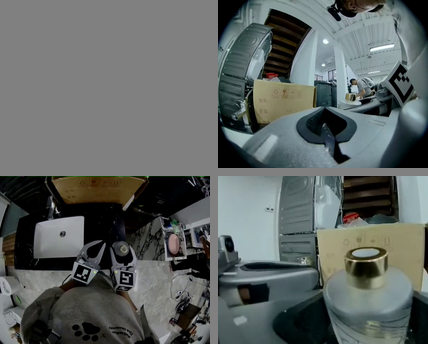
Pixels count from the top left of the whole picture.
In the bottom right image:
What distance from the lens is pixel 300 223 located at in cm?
97.6

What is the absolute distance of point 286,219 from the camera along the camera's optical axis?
1075mm

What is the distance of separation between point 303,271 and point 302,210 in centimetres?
93.8

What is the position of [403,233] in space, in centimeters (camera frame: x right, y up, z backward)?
(29.8, 9.7, -32.3)

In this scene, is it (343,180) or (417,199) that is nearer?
(417,199)

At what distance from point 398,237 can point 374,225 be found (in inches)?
4.35

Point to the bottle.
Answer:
[368,305]

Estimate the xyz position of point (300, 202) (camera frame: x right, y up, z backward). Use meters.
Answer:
(-0.235, 0.498, -0.944)

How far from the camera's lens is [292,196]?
994 mm

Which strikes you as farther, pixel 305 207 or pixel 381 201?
pixel 381 201

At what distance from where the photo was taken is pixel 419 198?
0.371 metres

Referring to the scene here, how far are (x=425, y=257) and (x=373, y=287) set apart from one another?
46.2 centimetres

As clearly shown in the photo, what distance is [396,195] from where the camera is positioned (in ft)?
5.455

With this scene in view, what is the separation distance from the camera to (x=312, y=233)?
3.038ft

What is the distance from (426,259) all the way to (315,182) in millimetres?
1006

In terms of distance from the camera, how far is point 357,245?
1.454 feet

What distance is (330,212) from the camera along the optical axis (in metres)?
0.988

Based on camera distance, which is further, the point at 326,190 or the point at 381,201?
the point at 381,201
